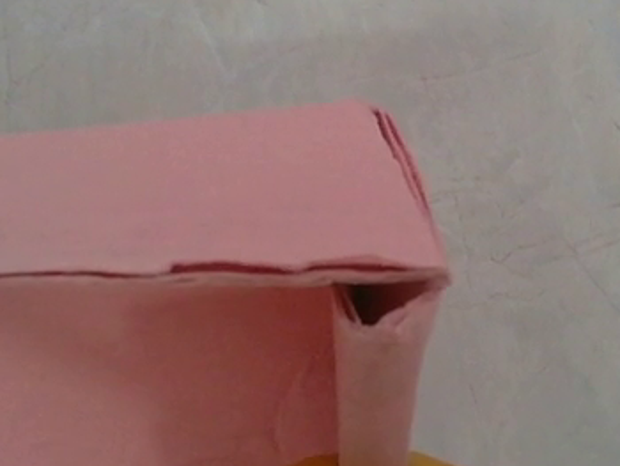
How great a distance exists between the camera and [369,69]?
6.16 inches

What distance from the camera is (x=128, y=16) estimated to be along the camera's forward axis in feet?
0.505

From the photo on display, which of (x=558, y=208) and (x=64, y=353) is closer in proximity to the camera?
(x=64, y=353)

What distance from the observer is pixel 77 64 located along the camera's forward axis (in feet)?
0.495

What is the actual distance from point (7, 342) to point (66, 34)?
6.6cm

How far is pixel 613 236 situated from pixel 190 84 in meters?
0.100

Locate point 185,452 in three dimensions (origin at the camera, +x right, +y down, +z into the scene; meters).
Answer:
(-0.024, 0.042, 0.134)

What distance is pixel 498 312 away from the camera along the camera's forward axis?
148 millimetres

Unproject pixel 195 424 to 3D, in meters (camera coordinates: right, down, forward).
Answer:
(-0.022, 0.037, 0.134)

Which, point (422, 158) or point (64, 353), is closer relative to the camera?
point (64, 353)

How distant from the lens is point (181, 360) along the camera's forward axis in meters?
0.134

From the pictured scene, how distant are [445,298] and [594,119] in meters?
0.057

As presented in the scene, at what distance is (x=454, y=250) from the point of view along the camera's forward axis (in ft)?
0.493

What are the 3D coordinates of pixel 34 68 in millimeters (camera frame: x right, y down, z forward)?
(-58, -35, 150)

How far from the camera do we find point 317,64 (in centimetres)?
15.6

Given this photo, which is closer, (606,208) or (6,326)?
(6,326)

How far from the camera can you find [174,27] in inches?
6.08

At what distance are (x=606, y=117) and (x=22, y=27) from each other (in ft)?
0.434

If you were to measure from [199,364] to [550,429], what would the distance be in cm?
7.5

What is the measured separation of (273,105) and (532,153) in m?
0.060

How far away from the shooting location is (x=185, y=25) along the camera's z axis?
0.155 metres
